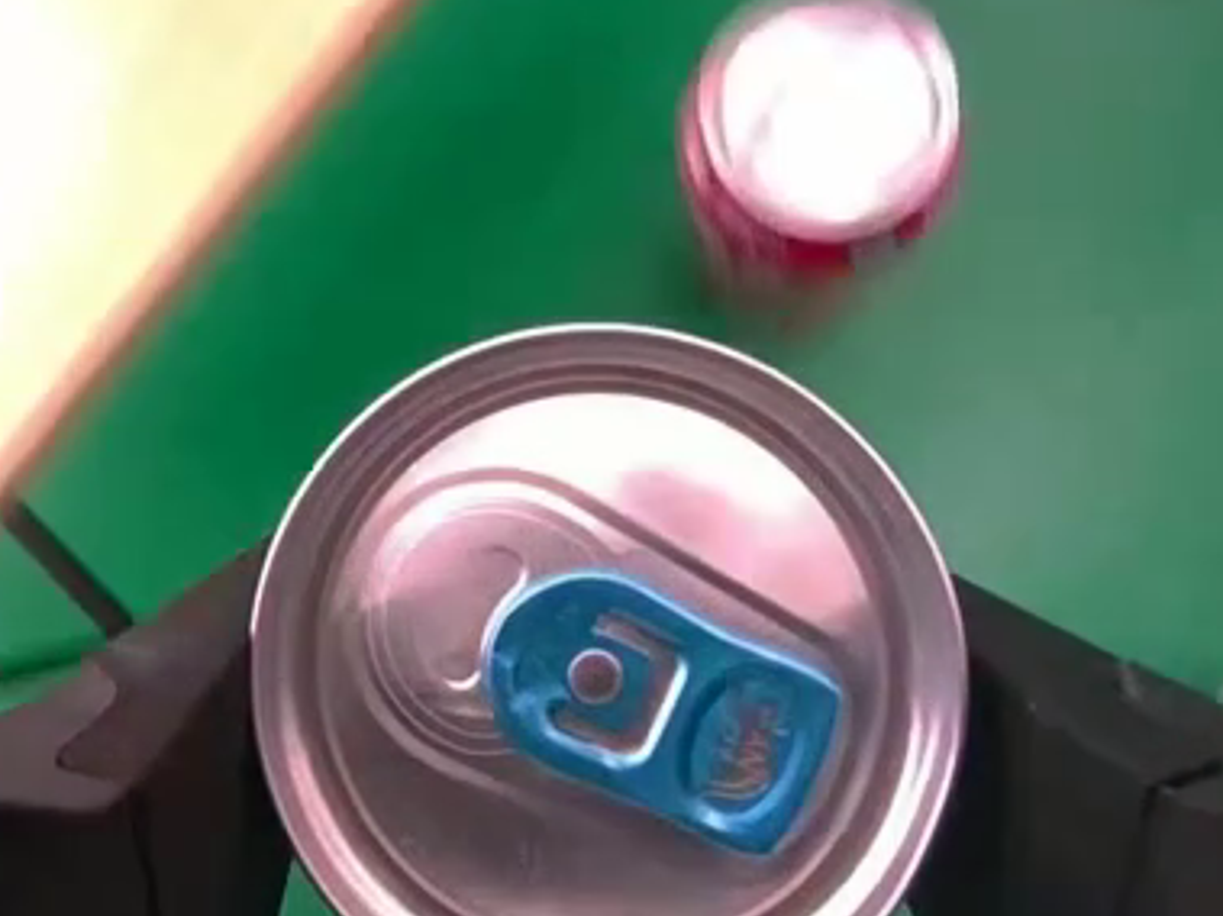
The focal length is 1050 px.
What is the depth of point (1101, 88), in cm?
33.1
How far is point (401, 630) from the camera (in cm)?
7.8
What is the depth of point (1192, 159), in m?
0.323
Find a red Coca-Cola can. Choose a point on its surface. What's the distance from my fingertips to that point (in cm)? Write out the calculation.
Where the fingertips would meet: pixel (574, 573), depth ≈ 11.0 cm
Red Coca-Cola can: pixel (824, 117), depth ≈ 22.9 cm
Ahead = object depth − fingertip depth = 22.9 − 11.0 = 11.9 cm
Right of the fingertips ≈ 6.6 cm
Down from the fingertips ≈ -7.9 cm
Distance = √(ahead² + right² + down²) = √(11.9² + 6.6² + (-7.9)²) = 15.7 cm
